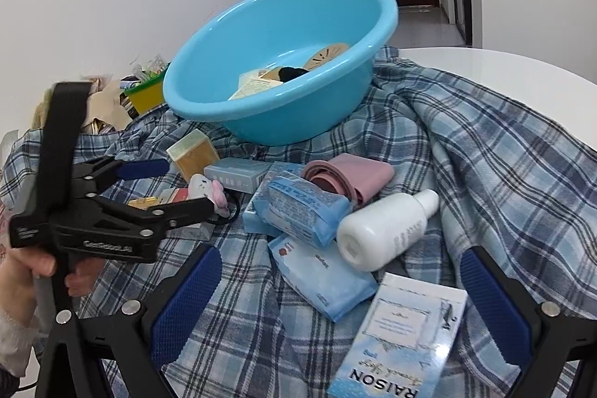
Would the white bottle be too wide for fingers opened to 2 cm? Answer: Yes
Imagine the robot picked up the blue packet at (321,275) and placed it at the light-blue tissue pack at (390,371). Would it have moved the object closer to the camera or farther from the camera? Answer: Closer
Horizontal centring check: should the light-blue tissue pack move left or right, with the camera held still? Answer: Left
Does the light-blue tissue pack need to move down or up in the image so that it reaches the blue packet? Answer: Up
If the white bottle is your reference, is the light-blue tissue pack up or down in this image? Answer: Down
